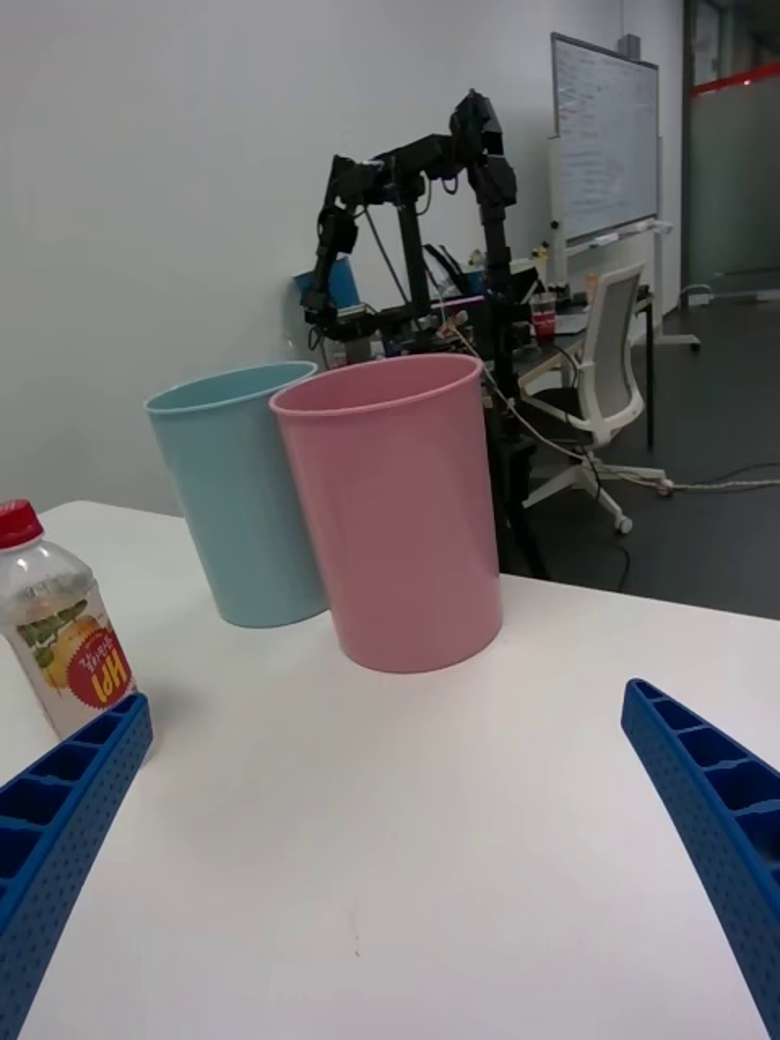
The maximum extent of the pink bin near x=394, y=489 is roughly 26.5 centimeters.
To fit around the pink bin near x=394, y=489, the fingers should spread 14.2 centimeters.
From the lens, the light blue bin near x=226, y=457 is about 54.2 centimeters away.
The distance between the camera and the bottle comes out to 40.7 centimeters.
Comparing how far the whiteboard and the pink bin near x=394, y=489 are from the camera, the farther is the whiteboard.
